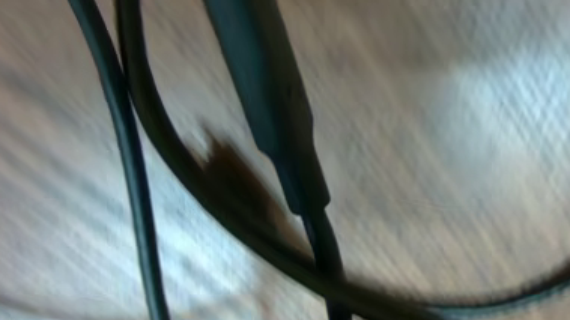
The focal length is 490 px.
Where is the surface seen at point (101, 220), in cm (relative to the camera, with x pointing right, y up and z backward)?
(-5.5, -1.8, -15.5)

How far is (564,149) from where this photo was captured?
12.5 centimetres

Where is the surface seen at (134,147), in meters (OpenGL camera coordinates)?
(-0.041, 0.003, -0.142)

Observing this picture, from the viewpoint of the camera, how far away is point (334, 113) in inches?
5.19

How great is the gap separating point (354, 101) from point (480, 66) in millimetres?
34

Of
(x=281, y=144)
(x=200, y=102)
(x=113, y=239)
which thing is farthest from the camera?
(x=113, y=239)

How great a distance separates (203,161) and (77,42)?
0.144 ft

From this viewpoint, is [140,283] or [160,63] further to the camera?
[140,283]

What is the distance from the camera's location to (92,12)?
13.0 centimetres

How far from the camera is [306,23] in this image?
0.124 m

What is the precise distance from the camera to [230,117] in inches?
5.37

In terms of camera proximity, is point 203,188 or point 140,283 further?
point 140,283

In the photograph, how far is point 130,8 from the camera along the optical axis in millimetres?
128

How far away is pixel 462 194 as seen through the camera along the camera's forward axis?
5.30 inches

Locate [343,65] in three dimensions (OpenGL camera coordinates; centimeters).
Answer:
(1.5, 2.4, -12.7)

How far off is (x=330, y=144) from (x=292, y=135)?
0.073 feet

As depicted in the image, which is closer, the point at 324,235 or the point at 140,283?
the point at 324,235

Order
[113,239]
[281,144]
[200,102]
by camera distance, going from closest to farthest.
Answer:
1. [281,144]
2. [200,102]
3. [113,239]

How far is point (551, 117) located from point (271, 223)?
0.273 ft

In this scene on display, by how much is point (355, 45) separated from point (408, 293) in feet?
0.258

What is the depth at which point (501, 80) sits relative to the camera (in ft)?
0.398

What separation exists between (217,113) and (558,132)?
93mm

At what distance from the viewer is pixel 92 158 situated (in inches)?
5.79
